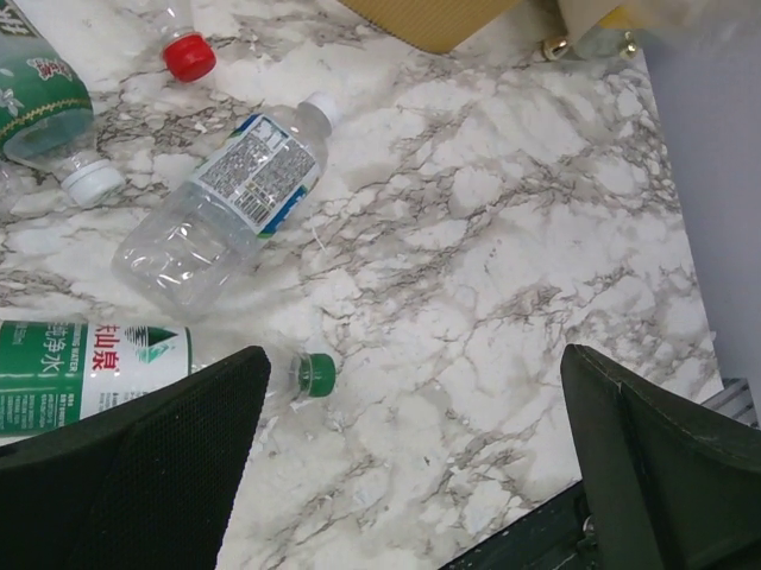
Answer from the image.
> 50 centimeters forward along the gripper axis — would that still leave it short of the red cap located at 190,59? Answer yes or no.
no
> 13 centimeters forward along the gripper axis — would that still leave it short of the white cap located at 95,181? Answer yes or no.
yes
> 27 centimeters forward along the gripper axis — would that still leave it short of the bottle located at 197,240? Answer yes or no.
no
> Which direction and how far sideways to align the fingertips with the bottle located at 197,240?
13.9 centimeters to the left
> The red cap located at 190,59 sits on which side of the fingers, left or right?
left
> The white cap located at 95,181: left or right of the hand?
left
